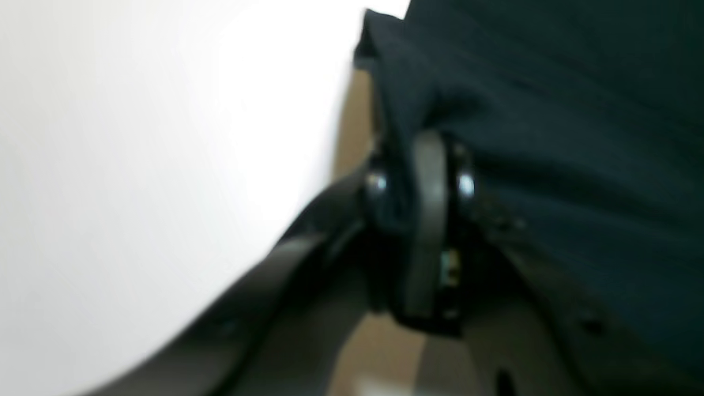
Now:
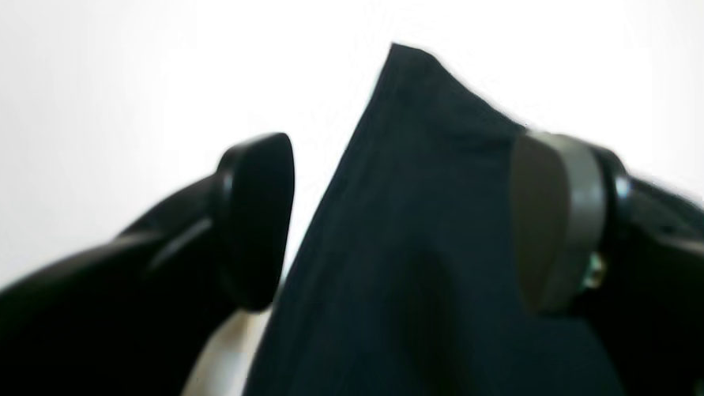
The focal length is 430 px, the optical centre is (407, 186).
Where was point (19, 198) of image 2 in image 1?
[182, 99]
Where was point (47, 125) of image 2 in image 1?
[202, 41]
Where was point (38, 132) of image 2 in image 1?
[195, 47]
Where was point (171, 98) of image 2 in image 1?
[298, 25]
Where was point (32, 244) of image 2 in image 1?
[192, 136]
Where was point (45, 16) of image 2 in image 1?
out of view
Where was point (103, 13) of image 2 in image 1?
out of view
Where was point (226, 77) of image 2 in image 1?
[342, 10]
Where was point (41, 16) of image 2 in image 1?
out of view
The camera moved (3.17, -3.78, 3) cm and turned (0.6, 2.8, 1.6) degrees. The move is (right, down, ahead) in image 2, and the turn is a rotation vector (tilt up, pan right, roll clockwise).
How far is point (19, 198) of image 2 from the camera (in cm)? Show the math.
Same point in image 1: (182, 99)
Lens distortion: small
Without the rotation = (182, 99) rotated by (-0.6, -2.8, -1.6) degrees = (153, 108)
Parallax in x = 153 - 19 = 134 px
Pixels from centre = 153 - 407 = -254 px
Depth = (focal length × move right - pixels from centre × move ahead) / parallax = (430 × 3.17 - (-254) × 3) / 134 = (1363.1 - (-762)) / 134 = 2125.1 / 134 = 15.9 cm
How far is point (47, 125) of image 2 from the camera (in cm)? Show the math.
Same point in image 1: (202, 41)
Lens distortion: small
Without the rotation = (202, 41) rotated by (-0.6, -2.8, -1.6) degrees = (172, 49)
Parallax in x = 172 - 47 = 125 px
Pixels from centre = 172 - 407 = -235 px
Depth = (focal length × move right - pixels from centre × move ahead) / parallax = (430 × 3.17 - (-235) × 3) / 125 = (1363.1 - (-705)) / 125 = 2068.1 / 125 = 16.5 cm
